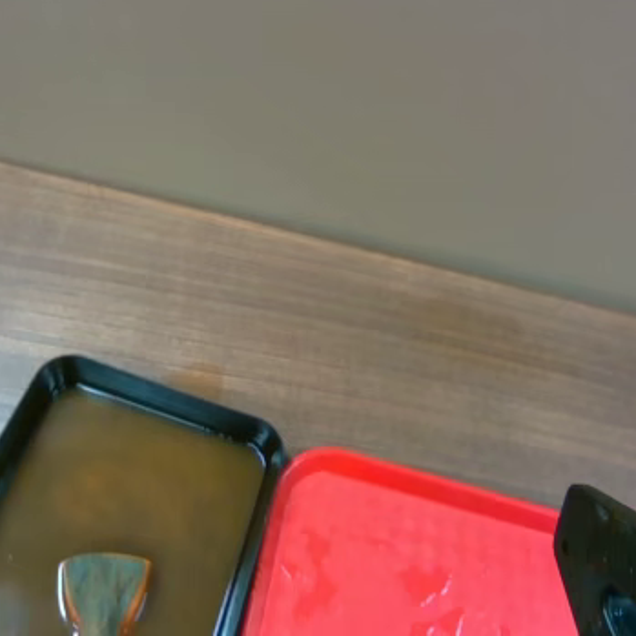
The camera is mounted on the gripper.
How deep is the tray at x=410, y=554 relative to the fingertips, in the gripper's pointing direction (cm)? About 23.9 centimetres.
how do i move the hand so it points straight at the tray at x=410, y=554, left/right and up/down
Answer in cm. The offset is 10.8 centimetres right and 28.0 centimetres down.
